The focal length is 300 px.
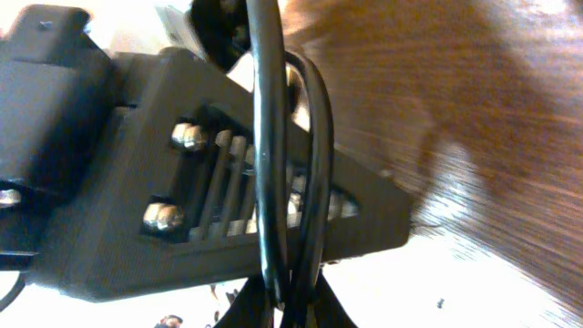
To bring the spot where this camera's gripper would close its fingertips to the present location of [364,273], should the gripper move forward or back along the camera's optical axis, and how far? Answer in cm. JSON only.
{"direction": "forward", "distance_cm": 3.8}

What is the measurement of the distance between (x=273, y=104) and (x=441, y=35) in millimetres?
51

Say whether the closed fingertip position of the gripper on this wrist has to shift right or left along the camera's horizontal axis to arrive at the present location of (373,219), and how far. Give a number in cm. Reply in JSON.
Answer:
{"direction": "right", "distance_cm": 2.3}

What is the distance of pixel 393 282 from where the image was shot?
11.6 cm

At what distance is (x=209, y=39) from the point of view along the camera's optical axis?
0.117 meters

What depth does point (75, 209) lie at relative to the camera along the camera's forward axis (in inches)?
2.72

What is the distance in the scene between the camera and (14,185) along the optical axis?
0.064 metres

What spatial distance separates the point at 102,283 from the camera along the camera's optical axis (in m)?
0.062

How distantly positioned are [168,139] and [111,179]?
0.63 inches

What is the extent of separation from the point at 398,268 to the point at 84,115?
0.369 ft

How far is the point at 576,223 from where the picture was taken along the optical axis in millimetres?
61

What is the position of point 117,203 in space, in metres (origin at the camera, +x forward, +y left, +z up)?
(0.067, 0.039, -0.009)

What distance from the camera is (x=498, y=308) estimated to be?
0.262 ft

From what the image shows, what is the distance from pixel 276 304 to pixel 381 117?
69 millimetres

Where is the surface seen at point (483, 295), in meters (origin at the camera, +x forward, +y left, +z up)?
(0.083, -0.055, -0.037)

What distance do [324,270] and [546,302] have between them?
110 mm

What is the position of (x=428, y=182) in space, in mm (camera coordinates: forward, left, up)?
(91, -43, -6)

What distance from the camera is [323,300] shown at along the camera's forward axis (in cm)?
6.5

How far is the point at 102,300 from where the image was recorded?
0.202 ft

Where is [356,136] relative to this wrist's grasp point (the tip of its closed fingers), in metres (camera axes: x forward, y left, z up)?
(0.021, -0.027, 0.045)

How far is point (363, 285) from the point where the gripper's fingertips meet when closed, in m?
0.058
